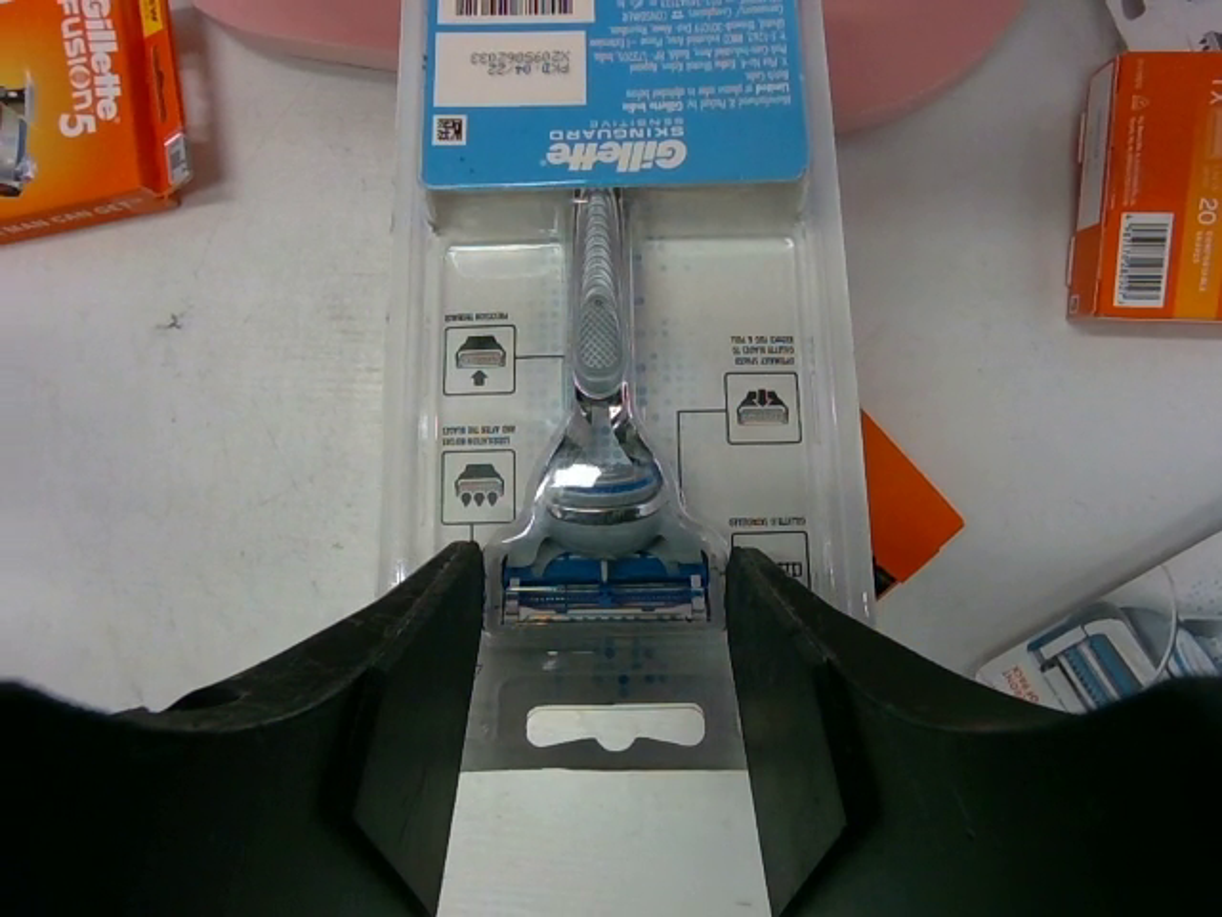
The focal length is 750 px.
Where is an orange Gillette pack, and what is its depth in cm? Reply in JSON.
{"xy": [1142, 256], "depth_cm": 28.0}
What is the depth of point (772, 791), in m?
0.11
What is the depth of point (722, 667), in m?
0.15
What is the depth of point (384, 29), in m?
0.31
